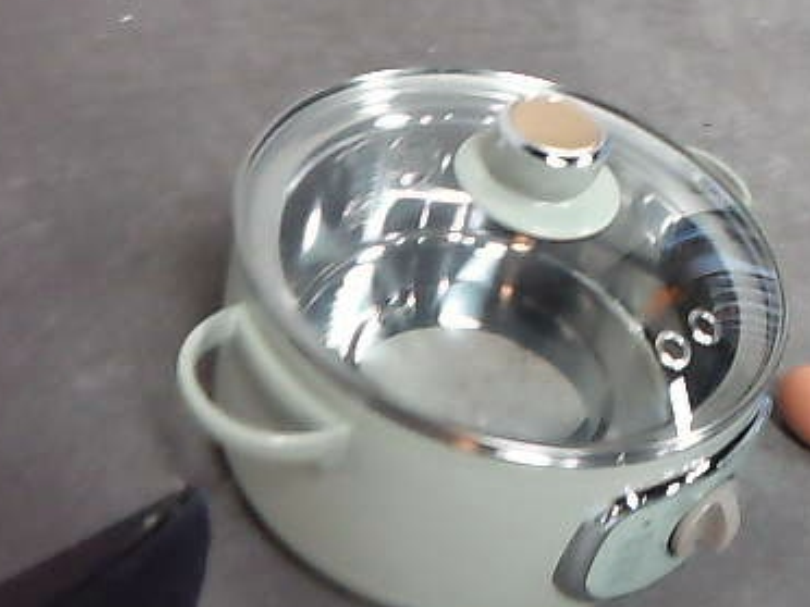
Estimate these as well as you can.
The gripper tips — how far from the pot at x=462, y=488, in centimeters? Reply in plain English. Measured at the fingertips, my distance to the pot at x=462, y=488 is 21.8 cm.
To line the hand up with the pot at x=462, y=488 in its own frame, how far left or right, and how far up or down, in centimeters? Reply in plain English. To line the gripper up with the pot at x=462, y=488 in its own frame, it should move 2.7 cm left and 10.7 cm down.
